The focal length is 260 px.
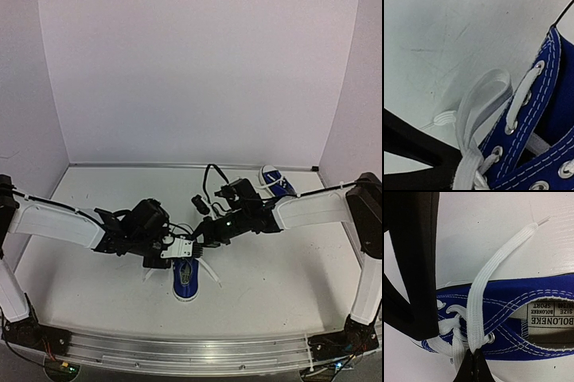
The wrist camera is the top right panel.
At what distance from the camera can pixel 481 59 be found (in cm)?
21.7

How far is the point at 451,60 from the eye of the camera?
241mm

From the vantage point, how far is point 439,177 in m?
0.123

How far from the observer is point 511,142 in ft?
0.415

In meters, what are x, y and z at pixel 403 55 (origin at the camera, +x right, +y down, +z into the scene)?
(-0.091, -0.048, 0.298)

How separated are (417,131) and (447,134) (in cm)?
10.4

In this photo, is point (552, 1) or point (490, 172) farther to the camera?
point (552, 1)

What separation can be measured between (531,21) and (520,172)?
117mm

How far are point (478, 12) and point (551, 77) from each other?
127mm

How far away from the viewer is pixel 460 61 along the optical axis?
0.233m

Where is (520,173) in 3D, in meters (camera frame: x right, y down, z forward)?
(0.020, 0.038, 0.119)

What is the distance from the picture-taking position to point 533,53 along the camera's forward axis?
185 mm

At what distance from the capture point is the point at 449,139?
0.768 feet

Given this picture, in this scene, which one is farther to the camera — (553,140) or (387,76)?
(387,76)

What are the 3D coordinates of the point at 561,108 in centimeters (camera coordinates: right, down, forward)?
(4.1, 0.7, 12.3)

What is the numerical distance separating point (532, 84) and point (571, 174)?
4.9 centimetres

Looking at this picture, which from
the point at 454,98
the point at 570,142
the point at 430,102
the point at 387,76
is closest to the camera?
the point at 570,142

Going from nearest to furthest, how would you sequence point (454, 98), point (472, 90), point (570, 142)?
point (570, 142) → point (472, 90) → point (454, 98)

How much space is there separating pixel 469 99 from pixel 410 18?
0.501ft

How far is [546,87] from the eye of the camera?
0.122 metres

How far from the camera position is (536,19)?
0.607 ft

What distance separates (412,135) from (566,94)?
0.268 ft

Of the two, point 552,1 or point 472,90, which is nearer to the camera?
point 552,1
